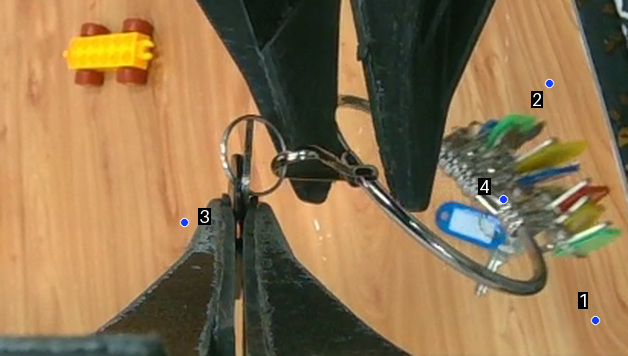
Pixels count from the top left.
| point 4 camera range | 225 millimeters |
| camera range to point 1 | 410 millimeters |
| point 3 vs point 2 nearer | Point 2 |
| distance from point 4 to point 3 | 403 millimeters |
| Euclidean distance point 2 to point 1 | 146 millimeters |
